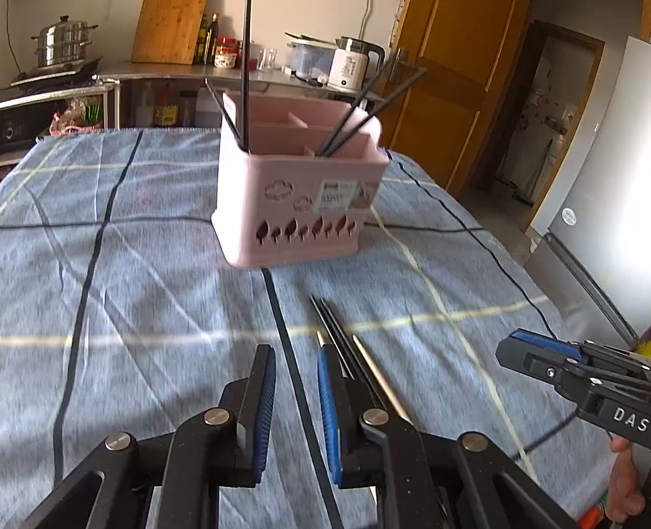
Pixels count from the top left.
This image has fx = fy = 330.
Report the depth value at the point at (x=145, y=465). 59 mm
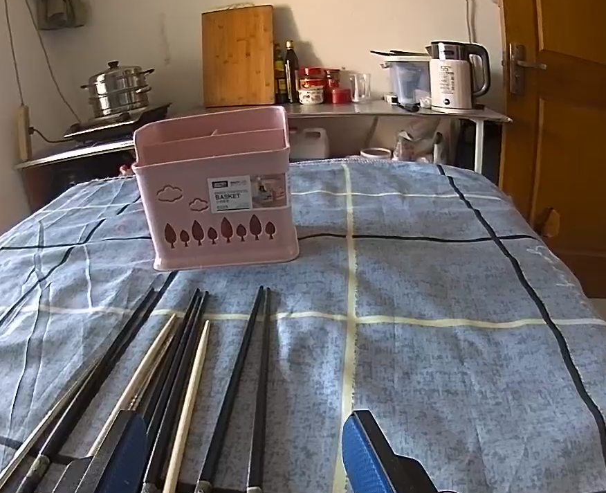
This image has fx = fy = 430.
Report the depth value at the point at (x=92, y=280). 398 mm
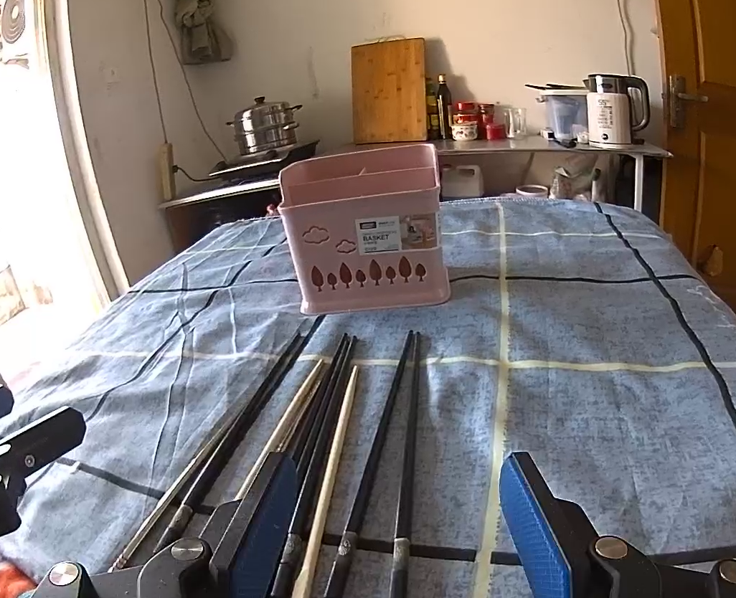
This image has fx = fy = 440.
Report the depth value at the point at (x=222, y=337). 420 mm
